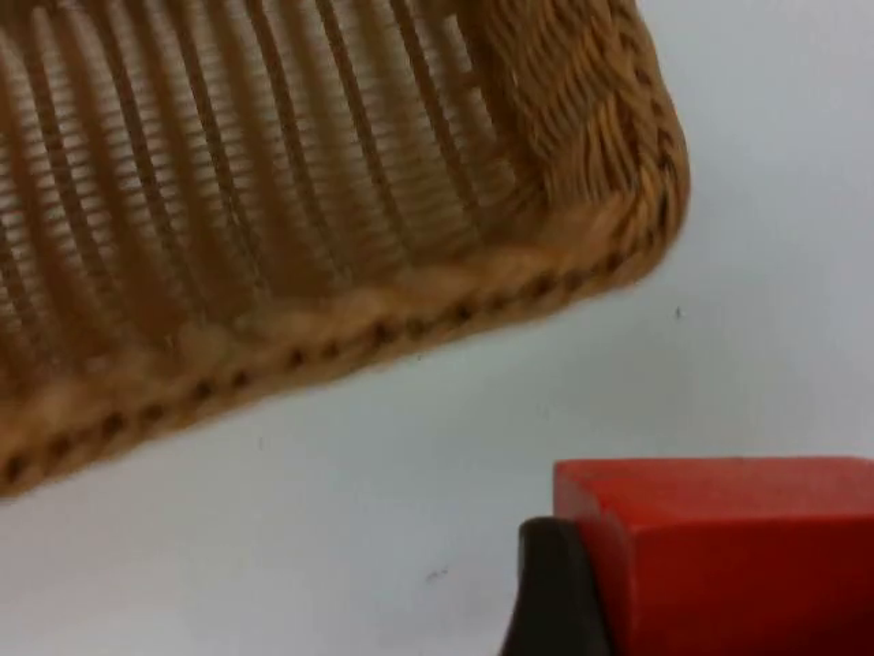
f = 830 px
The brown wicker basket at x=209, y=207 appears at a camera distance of 40 centimetres.
